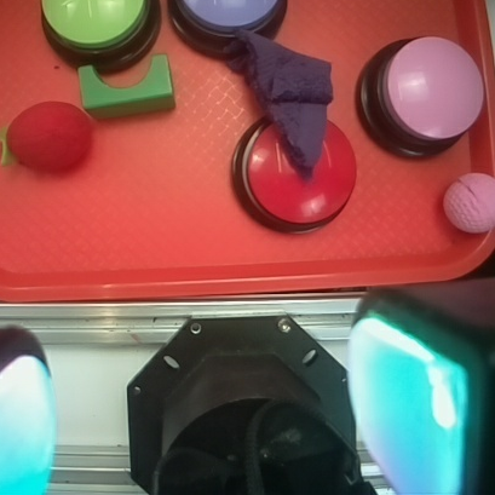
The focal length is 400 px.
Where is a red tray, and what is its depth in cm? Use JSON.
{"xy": [153, 242], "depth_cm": 28.2}
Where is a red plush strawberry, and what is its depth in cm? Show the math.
Position in the image: (51, 136)
Opposite edges: (39, 103), (39, 170)
Apparent size = 170 - 103 = 67 px
Real size ≈ 4.3 cm
Distance from the camera = focal length * real size / apparent size = 400 * 4.3 / 67 = 25.7 cm
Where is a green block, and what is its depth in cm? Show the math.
Position in the image: (130, 93)
Opposite edges: (82, 94), (171, 80)
Apparent size = sqrt((171 - 82)^2 + (94 - 80)^2) = 90 px
Real size ≈ 5.9 cm
Distance from the camera = focal length * real size / apparent size = 400 * 5.9 / 90 = 26.2 cm
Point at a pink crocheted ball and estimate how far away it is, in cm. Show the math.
Position in the image: (475, 202)
Opposite edges: (475, 173), (475, 234)
Apparent size = 234 - 173 = 61 px
Real size ≈ 4.3 cm
Distance from the camera = focal length * real size / apparent size = 400 * 4.3 / 61 = 28.2 cm
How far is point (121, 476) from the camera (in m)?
0.273
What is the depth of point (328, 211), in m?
0.261
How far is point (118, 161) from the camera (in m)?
0.283
